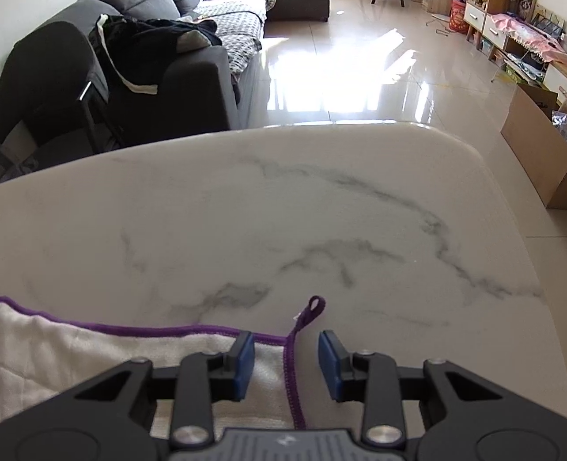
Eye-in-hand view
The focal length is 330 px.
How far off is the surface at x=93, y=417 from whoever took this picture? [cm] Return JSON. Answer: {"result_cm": 5.2}
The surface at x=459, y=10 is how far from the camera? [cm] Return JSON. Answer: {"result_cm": 238.6}
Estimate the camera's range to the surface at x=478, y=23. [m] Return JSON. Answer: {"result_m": 2.091}
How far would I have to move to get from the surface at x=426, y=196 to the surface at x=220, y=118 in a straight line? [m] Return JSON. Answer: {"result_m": 0.914}
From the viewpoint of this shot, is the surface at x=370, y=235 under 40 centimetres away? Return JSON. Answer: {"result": true}
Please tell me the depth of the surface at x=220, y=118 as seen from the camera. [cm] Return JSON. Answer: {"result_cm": 101.7}
